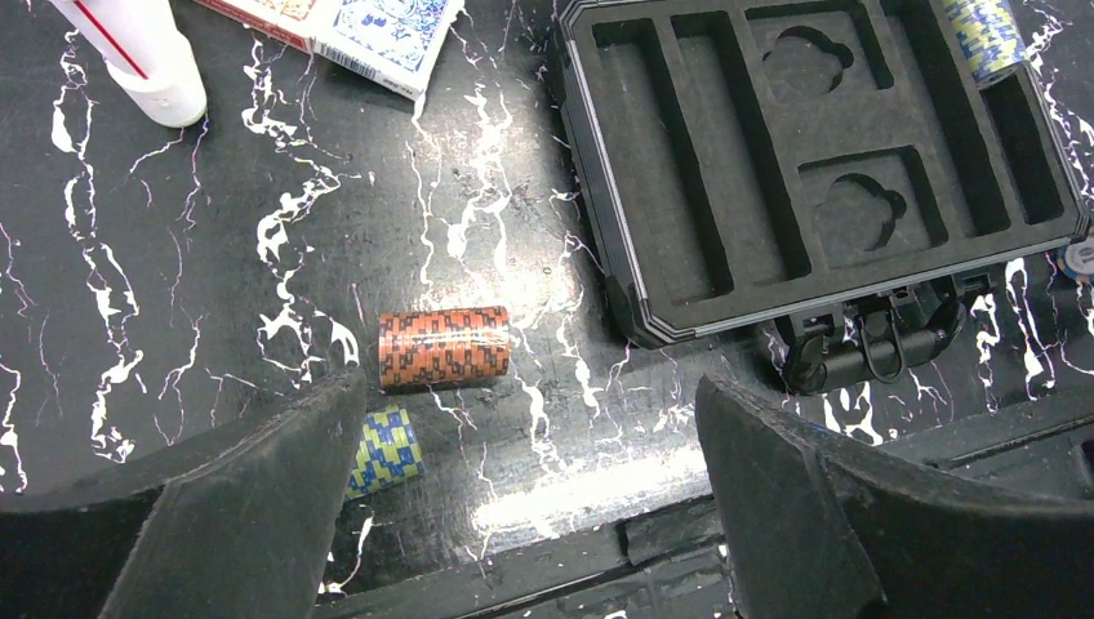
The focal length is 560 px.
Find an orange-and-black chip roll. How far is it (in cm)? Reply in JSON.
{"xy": [445, 348], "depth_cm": 28.9}
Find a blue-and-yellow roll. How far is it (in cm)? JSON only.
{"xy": [385, 450], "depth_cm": 27.4}
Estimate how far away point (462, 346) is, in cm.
29.1
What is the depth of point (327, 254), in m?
0.323
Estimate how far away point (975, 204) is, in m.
0.373
